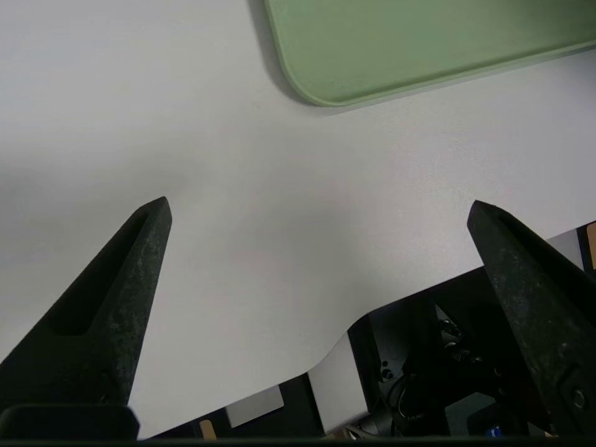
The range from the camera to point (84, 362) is 2.7 inches.
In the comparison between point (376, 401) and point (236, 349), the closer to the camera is point (236, 349).
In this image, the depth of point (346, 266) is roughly 10.9 inches.
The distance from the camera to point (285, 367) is 10.5 inches.
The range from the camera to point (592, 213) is 13.6 inches.
